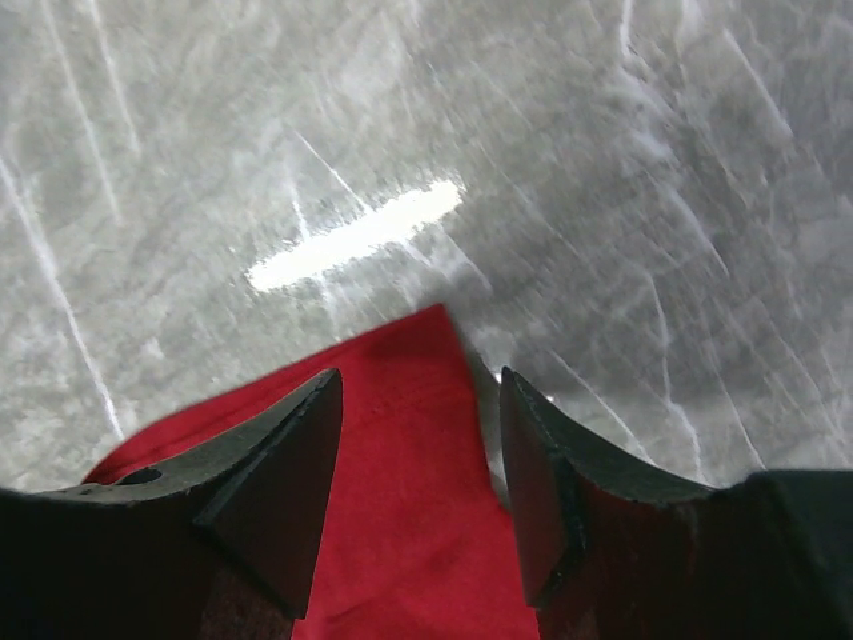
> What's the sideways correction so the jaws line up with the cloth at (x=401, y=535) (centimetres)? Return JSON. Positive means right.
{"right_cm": -0.7}
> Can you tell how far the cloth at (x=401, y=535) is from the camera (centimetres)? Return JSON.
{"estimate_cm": 17.8}
